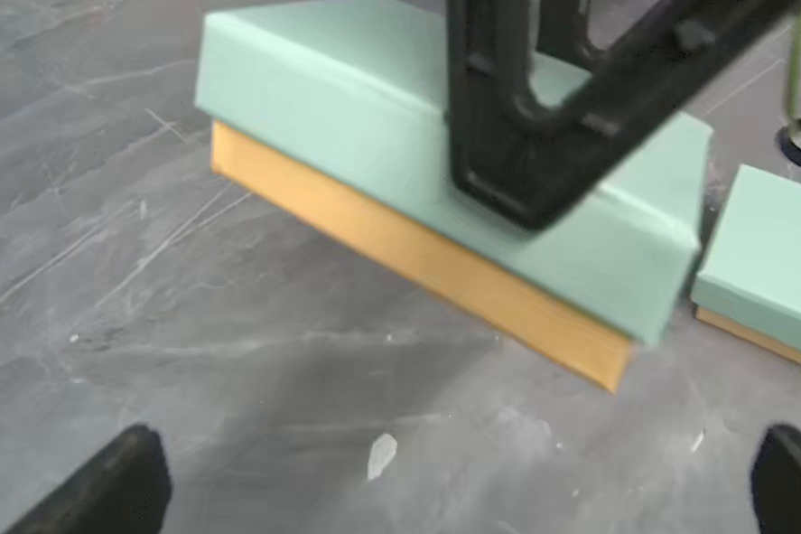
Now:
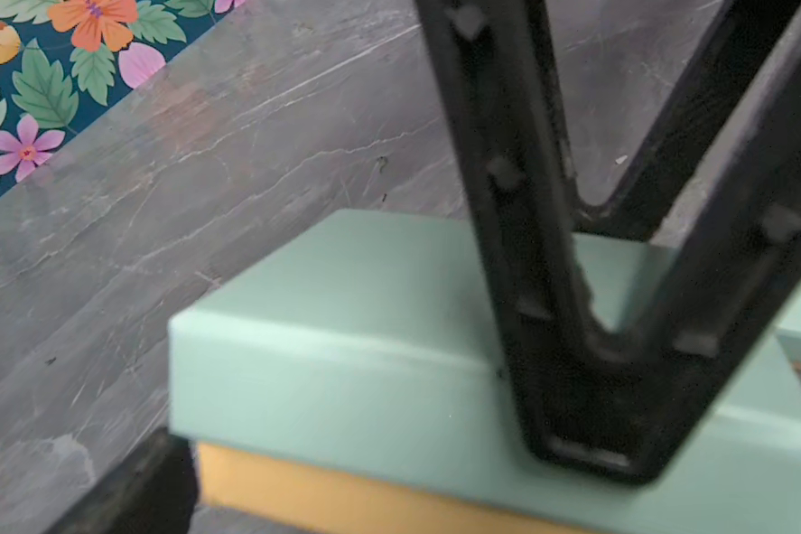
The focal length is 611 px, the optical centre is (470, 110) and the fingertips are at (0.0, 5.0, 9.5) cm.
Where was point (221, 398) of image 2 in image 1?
[239, 89]
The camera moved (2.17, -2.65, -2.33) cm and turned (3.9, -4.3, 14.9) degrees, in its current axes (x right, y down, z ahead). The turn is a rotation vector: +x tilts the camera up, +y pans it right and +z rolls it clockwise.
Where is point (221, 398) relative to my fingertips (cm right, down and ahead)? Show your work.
Match in image 1: (239, 89)
Lens distortion: small, but non-square pixels can throw off triangulation
Depth ≈ 7.9 cm
Right of the camera ≈ -3.2 cm
Down from the camera ≈ 3.5 cm
From the fingertips = (right, down, depth) - fingertips = (-3.2, 3.5, 7.9) - (0.0, 5.0, 9.5) = (-3.2, -1.5, -1.6) cm
Would closing now pinch that exact spot? no
